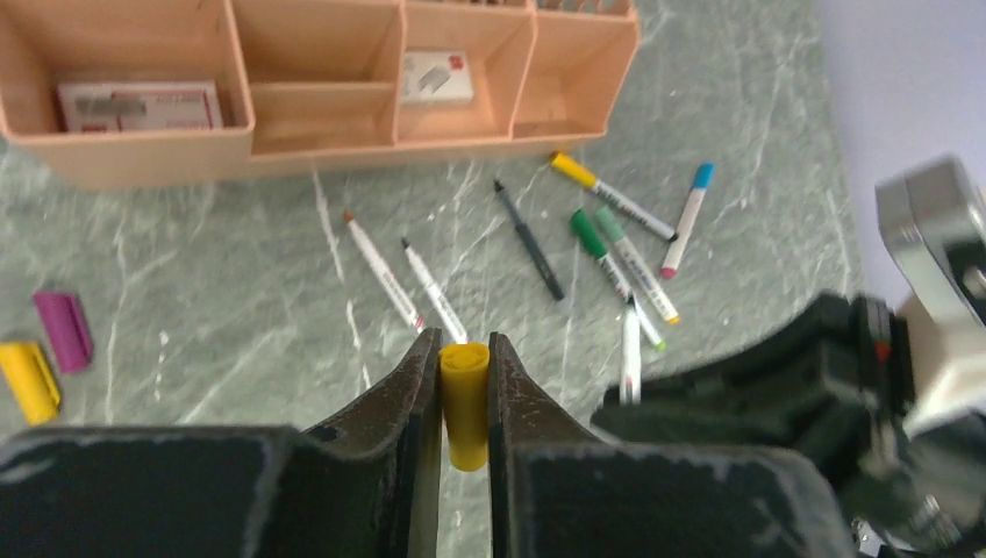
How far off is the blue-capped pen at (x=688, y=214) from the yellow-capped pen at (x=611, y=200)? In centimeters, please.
~8.8 centimeters
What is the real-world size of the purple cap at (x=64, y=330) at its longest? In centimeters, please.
~4.2 centimeters
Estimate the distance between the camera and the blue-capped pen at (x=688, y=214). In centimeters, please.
~45.2 centimeters
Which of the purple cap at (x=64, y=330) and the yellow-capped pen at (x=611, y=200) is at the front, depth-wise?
the purple cap
